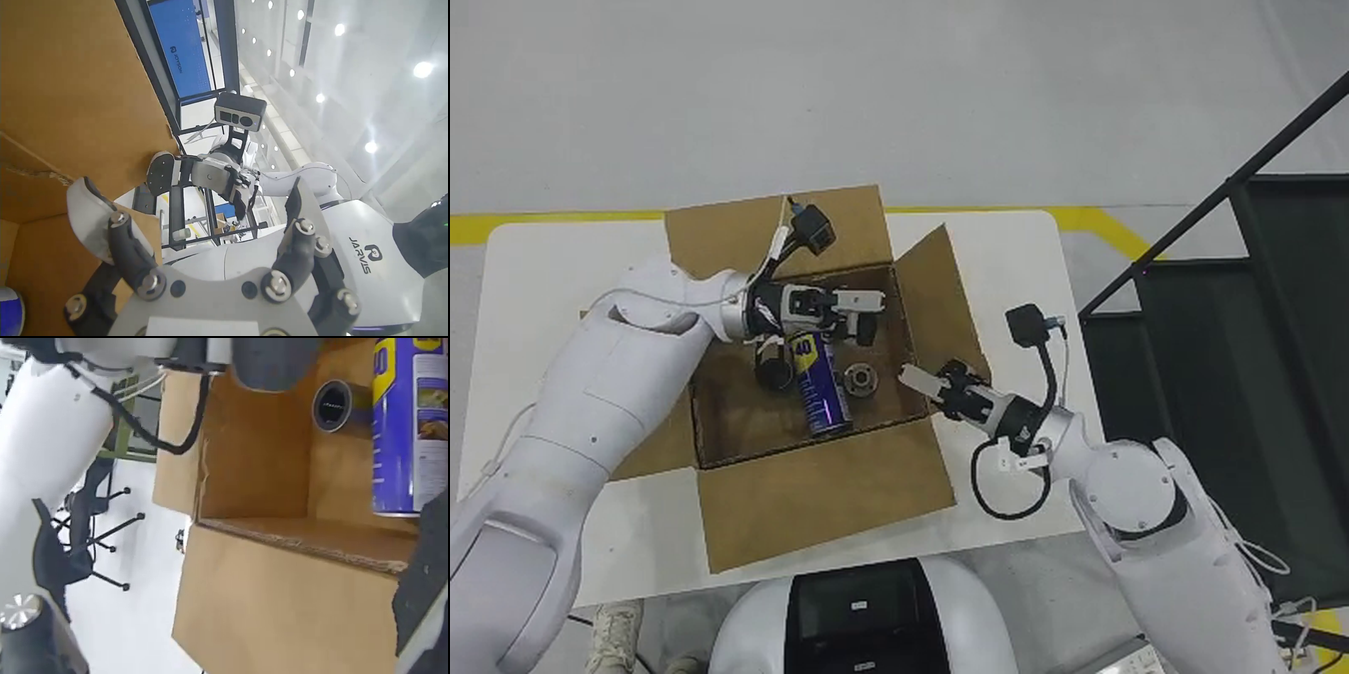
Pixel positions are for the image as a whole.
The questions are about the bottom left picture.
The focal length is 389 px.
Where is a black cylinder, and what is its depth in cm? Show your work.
Position in the image: (333, 405)
Edges: (340, 432), (346, 381)
Span in pixels = sqrt((346 - 340)**2 + (432 - 381)**2) = 51 px
Real span ~ 4.8 cm
Depth = focal length * real span / span in pixels = 389 * 4.8 / 51 = 36.6 cm
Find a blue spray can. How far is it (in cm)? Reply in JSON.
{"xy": [414, 422], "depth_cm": 30.8}
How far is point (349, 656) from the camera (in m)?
0.21
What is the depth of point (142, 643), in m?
2.53
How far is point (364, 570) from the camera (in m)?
0.22
